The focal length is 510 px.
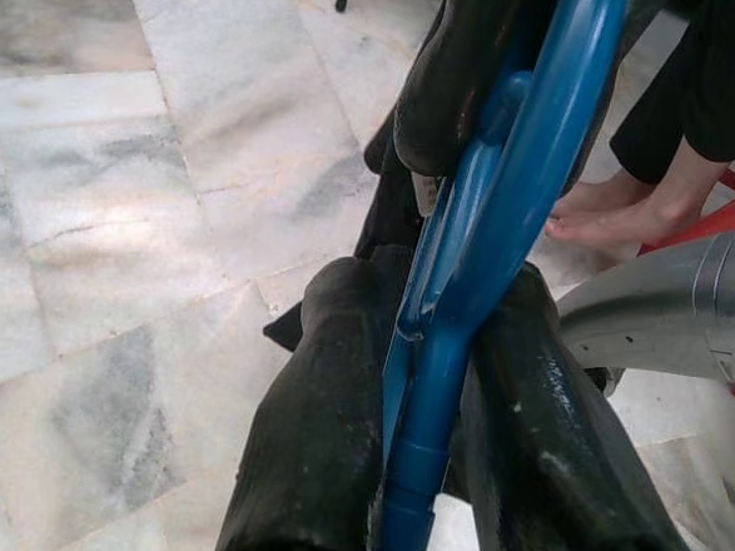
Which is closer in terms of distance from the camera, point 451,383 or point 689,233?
point 451,383

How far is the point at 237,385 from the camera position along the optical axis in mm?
786

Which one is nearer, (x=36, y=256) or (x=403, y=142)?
(x=403, y=142)

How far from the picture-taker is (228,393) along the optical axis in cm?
77.9

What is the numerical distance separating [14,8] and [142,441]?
0.901 m

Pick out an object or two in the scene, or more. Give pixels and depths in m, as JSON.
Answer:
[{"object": "blue bar", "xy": [476, 292], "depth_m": 0.070}]

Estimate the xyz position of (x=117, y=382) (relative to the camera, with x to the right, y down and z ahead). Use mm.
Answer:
(-373, 160, 768)

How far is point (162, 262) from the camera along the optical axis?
85.0cm

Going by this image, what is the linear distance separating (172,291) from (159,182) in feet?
0.691

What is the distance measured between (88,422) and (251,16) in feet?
2.798

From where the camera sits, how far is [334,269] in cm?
9.5

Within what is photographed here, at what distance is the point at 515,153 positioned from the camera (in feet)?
0.207

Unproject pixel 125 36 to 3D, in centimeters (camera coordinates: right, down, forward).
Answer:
(-48.6, -48.0, 102.1)

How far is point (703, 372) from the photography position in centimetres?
35.4

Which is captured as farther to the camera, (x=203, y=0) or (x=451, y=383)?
(x=203, y=0)

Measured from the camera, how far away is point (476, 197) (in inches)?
3.13

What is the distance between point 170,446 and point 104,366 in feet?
0.528

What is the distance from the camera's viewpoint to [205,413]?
76.4cm
